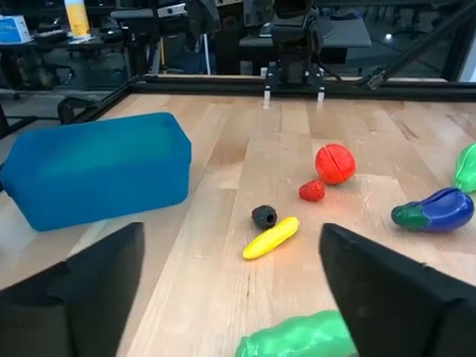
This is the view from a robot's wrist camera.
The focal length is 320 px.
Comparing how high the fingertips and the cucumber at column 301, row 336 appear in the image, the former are higher.
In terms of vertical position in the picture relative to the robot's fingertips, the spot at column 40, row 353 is further down.
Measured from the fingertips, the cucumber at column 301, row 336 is 12 centimetres away.
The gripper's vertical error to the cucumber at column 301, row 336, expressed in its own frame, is 10 centimetres down.
